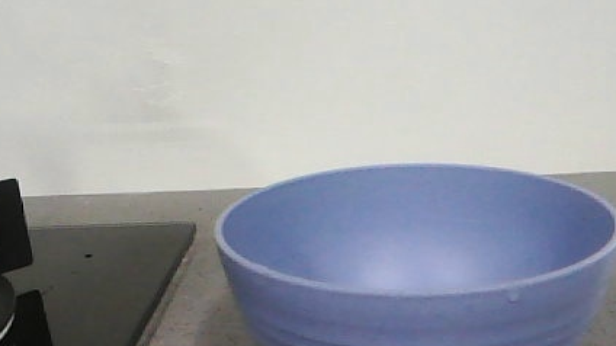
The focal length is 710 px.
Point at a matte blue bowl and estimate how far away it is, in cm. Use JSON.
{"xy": [417, 294], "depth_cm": 20.3}
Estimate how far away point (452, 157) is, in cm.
59.5
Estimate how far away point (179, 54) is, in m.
0.55
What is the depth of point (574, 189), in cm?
29.0
